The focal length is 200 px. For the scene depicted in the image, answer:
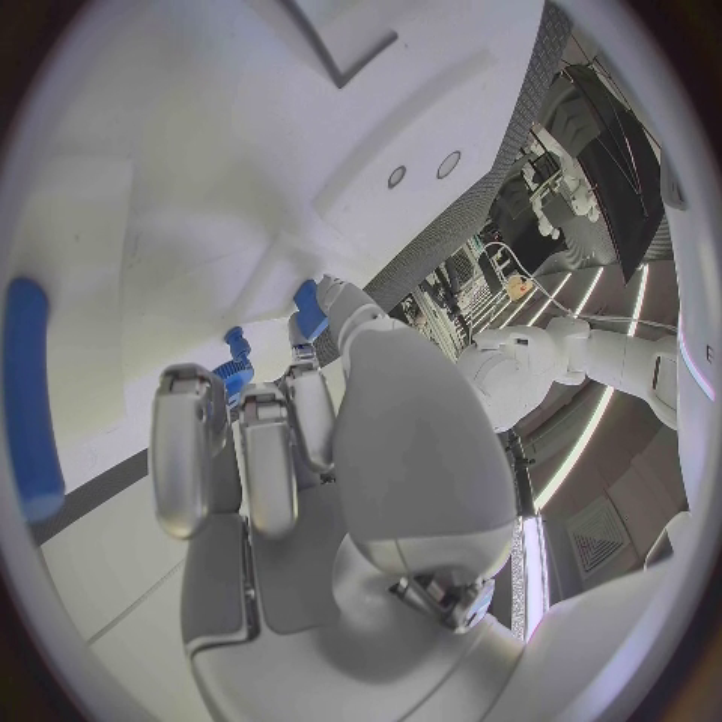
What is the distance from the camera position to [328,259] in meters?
0.14

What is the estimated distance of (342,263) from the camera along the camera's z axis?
0.15m

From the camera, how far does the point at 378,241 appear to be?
157 millimetres

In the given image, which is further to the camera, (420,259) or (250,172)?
(420,259)

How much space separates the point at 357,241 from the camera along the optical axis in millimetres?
136

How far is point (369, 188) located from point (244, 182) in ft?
0.21

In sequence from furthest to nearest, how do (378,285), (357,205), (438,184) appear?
(378,285), (438,184), (357,205)

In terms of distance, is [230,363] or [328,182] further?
[230,363]

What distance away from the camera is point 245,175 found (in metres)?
0.05

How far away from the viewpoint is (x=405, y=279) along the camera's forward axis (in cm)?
39.8

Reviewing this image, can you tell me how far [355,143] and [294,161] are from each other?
2.9cm

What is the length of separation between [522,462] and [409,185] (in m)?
0.75

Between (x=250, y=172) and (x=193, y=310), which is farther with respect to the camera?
(x=193, y=310)

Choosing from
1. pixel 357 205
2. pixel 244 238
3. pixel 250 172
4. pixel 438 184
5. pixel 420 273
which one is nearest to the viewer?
pixel 250 172

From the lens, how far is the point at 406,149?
80 millimetres

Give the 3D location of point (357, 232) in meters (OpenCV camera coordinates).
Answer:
(0.002, -0.069, 0.125)

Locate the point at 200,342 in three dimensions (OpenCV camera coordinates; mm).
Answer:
(-95, -9, 104)

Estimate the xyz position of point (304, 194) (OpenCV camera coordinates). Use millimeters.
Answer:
(-22, -59, 77)

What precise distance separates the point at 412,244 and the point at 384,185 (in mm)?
168

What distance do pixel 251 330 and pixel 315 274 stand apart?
0.06 metres

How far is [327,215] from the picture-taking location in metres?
0.09

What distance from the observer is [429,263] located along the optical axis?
42.4cm

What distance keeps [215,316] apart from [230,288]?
0.064 feet
